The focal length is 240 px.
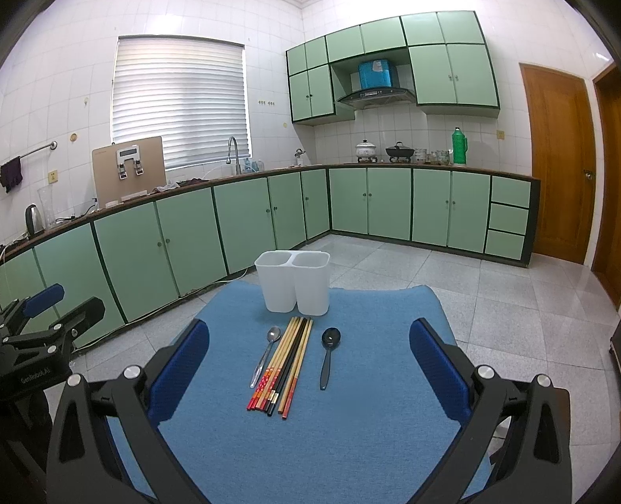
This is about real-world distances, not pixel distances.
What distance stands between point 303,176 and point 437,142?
1.48 m

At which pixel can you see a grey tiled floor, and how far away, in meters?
[507, 311], 1.084 meters

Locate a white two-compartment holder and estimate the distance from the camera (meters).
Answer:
(294,282), 0.490 meters

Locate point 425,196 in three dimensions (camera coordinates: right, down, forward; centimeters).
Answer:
(102.1, -49.4, 194.9)

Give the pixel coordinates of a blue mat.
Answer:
[368, 430]

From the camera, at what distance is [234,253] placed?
179.5 cm

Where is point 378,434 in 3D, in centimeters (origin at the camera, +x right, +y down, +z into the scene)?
(8.9, 23.6, 24.0)

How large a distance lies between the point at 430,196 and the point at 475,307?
3.605 feet

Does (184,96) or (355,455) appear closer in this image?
(355,455)

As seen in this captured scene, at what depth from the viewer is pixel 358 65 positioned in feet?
6.87

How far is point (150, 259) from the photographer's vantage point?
50.70 inches

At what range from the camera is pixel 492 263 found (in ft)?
5.48

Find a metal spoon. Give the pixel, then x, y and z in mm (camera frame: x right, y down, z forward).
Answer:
[265,353], at (-82, 184, 409)

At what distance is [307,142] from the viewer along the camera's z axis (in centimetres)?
297.7

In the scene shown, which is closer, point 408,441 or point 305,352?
point 408,441

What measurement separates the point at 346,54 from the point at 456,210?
1.94 meters

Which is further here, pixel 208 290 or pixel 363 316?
pixel 208 290

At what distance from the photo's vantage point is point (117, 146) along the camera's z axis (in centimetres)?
111.3

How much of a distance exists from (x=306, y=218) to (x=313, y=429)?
7.212 ft

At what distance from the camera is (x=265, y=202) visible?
6.307ft

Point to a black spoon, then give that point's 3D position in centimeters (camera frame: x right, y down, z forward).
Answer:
[328, 355], at (3.1, 18.0, 39.5)

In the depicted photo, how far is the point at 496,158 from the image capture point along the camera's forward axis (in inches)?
69.63
